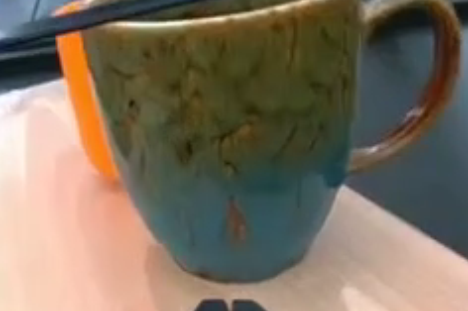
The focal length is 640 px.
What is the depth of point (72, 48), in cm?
32.8
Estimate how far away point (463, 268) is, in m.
0.261
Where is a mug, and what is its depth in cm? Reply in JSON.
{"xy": [225, 96], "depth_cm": 20.8}
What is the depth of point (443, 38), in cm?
25.5
